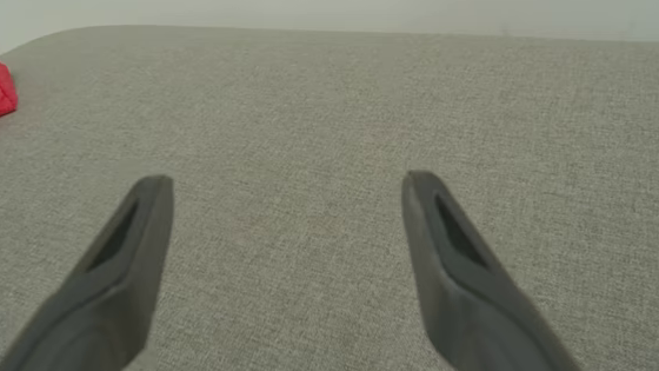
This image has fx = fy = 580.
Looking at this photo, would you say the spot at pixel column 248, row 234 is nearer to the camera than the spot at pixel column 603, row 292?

No

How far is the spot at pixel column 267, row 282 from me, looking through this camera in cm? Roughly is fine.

24 cm

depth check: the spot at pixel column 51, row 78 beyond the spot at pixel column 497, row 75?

Yes

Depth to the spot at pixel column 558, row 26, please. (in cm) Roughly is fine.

51 cm

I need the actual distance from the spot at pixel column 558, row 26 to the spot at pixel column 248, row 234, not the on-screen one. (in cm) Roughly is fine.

38 cm

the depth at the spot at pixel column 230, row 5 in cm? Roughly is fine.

64 cm

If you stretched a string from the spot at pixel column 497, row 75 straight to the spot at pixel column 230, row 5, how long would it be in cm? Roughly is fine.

40 cm

